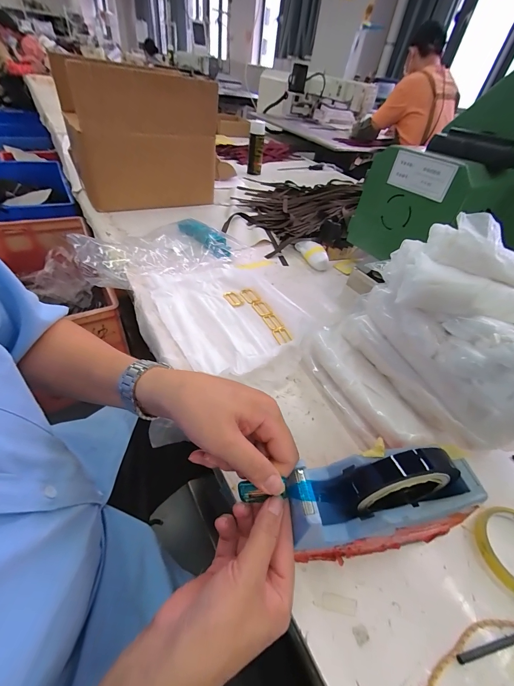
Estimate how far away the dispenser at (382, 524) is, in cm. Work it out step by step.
Edge pixels: (291, 518), (480, 482)
Actual size ≈ 19.5 cm
Size in the image = sqrt((480 - 291)^2 + (518 - 482)^2) = 192 px
Focal length ≈ 290 px
Depth = focal length * actual size / size in the image = 290 * 19.5 / 192 = 29.5 cm
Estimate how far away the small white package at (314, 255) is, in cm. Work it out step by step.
Edge pixels: (302, 240), (326, 270)
Actual size ≈ 10.2 cm
Size in the image = sqrt((326 - 302)^2 + (270 - 240)^2) = 38 px
Depth = focal length * actual size / size in the image = 290 * 10.2 / 38 = 77.8 cm
